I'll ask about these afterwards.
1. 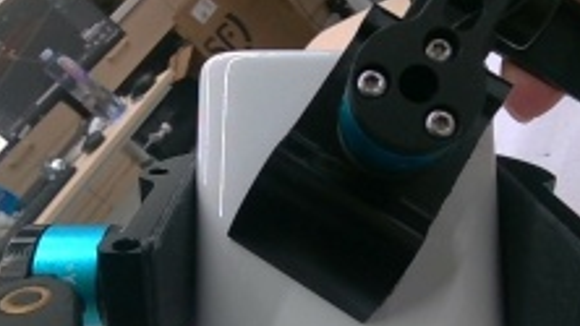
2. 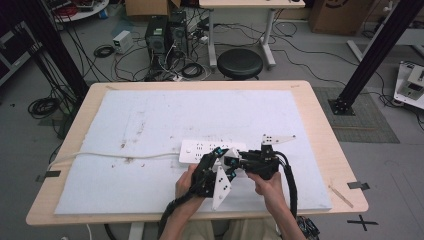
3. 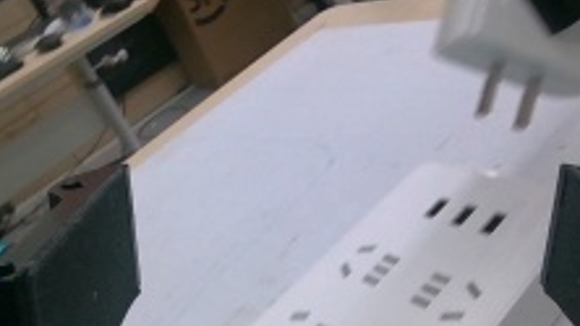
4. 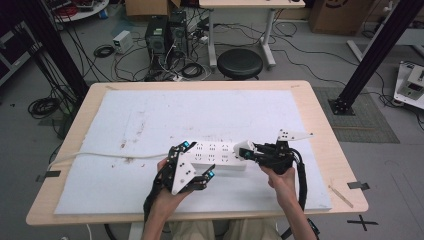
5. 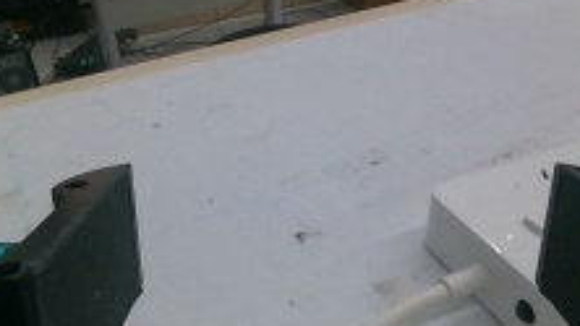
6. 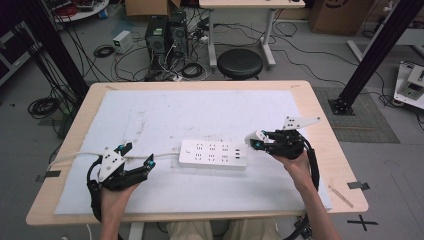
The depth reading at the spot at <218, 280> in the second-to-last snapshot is 0.25 m.
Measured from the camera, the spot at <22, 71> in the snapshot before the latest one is 1.55 m away.
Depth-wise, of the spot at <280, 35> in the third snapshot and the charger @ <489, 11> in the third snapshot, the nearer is the charger @ <489, 11> in the third snapshot.
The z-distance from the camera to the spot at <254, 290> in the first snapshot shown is 0.08 m.
